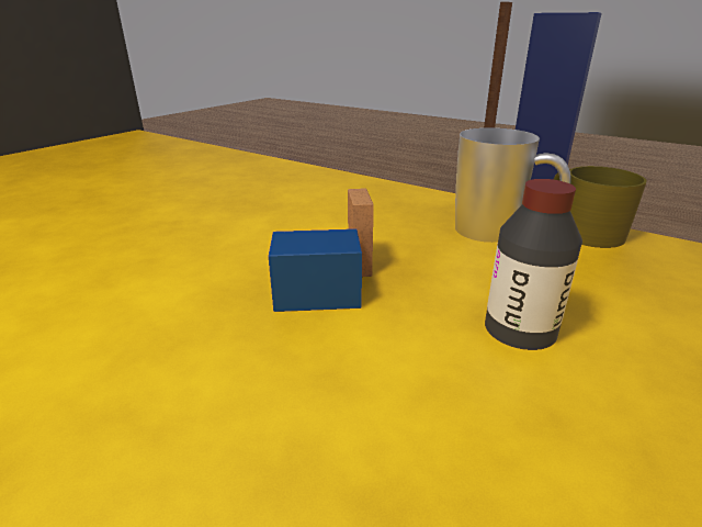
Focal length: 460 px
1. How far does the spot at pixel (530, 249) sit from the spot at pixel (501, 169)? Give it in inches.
7 inches
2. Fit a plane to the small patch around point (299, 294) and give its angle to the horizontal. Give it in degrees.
90 degrees
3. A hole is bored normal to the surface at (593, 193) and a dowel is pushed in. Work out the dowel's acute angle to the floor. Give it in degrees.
1 degree
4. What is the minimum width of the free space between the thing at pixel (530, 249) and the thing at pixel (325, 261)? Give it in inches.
4 inches
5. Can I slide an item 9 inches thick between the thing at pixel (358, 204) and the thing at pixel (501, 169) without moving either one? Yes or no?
no
